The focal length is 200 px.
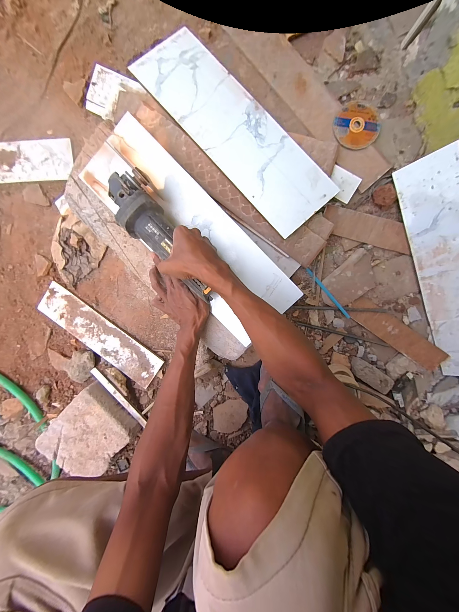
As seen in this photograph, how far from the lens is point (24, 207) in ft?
1.778

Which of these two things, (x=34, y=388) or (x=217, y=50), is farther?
(x=34, y=388)

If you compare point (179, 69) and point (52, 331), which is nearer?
point (179, 69)

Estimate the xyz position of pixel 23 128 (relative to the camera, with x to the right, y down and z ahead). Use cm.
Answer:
(-53.5, -46.3, 52.1)

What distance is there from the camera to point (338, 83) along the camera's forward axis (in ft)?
1.423

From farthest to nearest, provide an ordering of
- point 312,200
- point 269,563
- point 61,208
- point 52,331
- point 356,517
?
1. point 52,331
2. point 61,208
3. point 312,200
4. point 356,517
5. point 269,563

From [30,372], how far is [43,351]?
0.095m

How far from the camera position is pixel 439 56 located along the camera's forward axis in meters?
0.346

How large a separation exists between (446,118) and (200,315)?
1.930 feet

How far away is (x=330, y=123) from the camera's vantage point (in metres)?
0.439

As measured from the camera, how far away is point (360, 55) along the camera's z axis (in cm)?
42.5

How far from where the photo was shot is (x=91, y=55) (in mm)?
484

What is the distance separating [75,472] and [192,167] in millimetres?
836

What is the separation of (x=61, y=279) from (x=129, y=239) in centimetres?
28.9

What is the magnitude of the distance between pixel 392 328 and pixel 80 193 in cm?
77.2

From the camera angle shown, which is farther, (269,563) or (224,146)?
(224,146)

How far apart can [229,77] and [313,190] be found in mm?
302

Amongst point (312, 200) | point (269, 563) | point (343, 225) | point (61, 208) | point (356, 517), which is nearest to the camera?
point (269, 563)

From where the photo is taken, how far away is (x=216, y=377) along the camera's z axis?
0.550 meters

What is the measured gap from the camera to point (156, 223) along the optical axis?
34.1cm

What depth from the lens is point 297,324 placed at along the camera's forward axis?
51.6 cm

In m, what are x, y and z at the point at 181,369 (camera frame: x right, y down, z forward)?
(-0.084, 0.111, 0.353)

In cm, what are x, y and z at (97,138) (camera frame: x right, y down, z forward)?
(-27.0, -34.3, 41.1)
